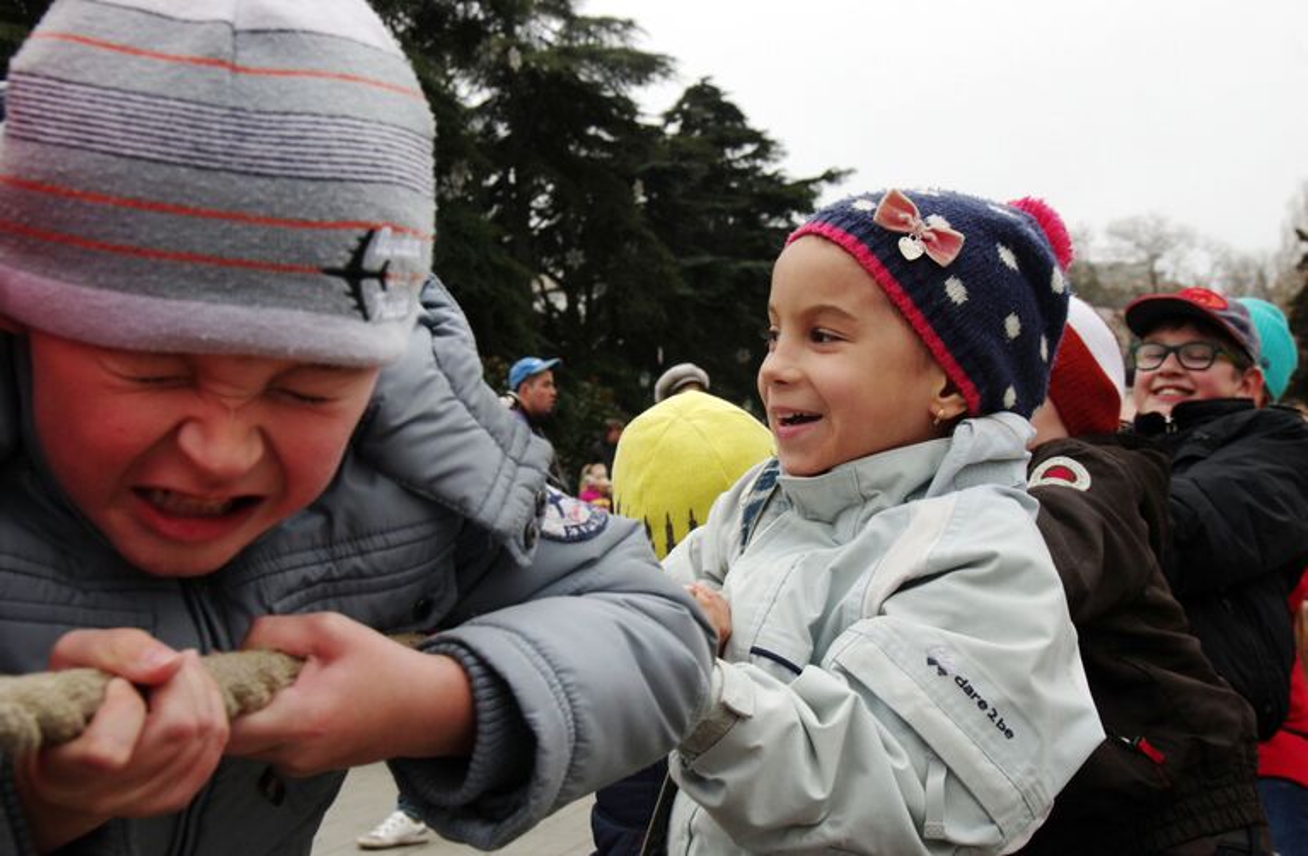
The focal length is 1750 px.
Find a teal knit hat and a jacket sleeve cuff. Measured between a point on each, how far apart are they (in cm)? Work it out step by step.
Teal knit hat: pixel (1274, 345), depth: about 217.0 cm
Jacket sleeve cuff: pixel (476, 773), depth: about 96.5 cm
Difference across the image: about 91.7 cm
Depth difference = 217.0 - 96.5 = 120.5 cm
Straight-line distance = sqrt(difference across the image^2 + depth difference^2) = sqrt(91.7^2 + 120.5^2) = 151.4 cm
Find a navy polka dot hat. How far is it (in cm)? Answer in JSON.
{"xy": [966, 282], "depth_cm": 134.7}
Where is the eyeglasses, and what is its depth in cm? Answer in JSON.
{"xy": [1182, 352], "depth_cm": 199.1}
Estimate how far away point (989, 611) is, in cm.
120.5
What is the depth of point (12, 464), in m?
0.96
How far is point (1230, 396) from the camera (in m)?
1.99
